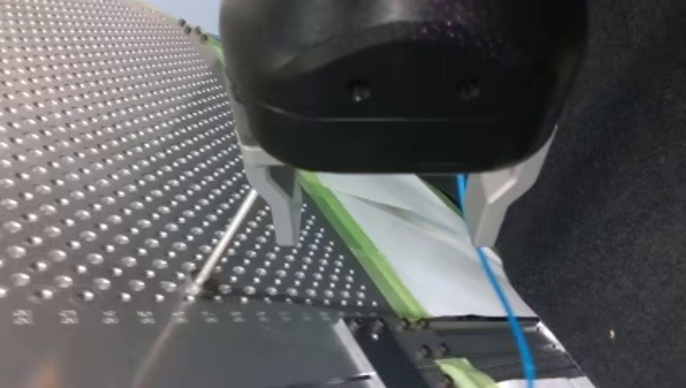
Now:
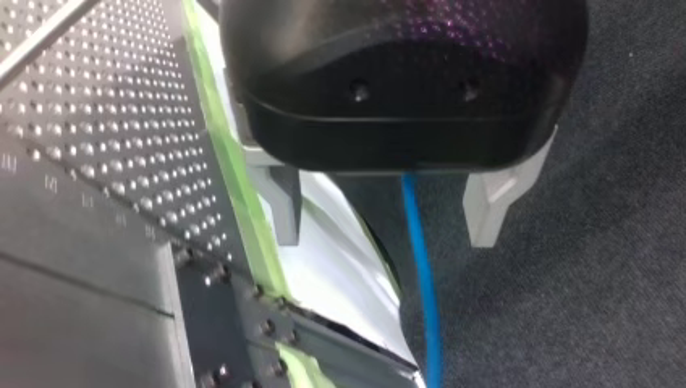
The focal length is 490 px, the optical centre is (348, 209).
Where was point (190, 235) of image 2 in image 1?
[345, 302]
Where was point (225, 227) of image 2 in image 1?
[360, 278]
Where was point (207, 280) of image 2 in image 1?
[375, 335]
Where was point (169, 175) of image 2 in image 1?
[309, 257]
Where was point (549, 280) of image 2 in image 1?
[636, 208]
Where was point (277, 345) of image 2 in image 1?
[436, 361]
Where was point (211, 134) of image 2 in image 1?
[311, 195]
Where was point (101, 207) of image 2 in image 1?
[292, 316]
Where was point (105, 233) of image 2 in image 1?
[305, 335]
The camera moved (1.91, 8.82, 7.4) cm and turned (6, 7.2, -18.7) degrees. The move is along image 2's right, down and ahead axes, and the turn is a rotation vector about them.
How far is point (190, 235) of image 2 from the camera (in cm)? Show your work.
Same point in image 1: (345, 302)
Lens distortion: small
Corrected for the turn = (345, 302) rotated by (-6, -7.2, 18.7) degrees = (244, 341)
Shift in y = 341 - 235 = 106 px
Pixels from centre = 341 - 209 = 132 px
Depth = (focal length * move down - pixels from centre * move ahead) / shift = (490 * 8.82 - 132 * 7.4) / 106 = (4321.8 - 976.8) / 106 = 3345 / 106 = 31.6 cm
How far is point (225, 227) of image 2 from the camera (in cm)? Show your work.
Same point in image 1: (360, 278)
Lens distortion: small
Corrected for the turn = (360, 278) rotated by (-6, -7.2, 18.7) degrees = (267, 321)
Shift in y = 321 - 227 = 94 px
Pixels from centre = 321 - 209 = 112 px
Depth = (focal length * move down - pixels from centre * move ahead) / shift = (490 * 8.82 - 112 * 7.4) / 94 = (4321.8 - 828.8) / 94 = 3493 / 94 = 37.2 cm
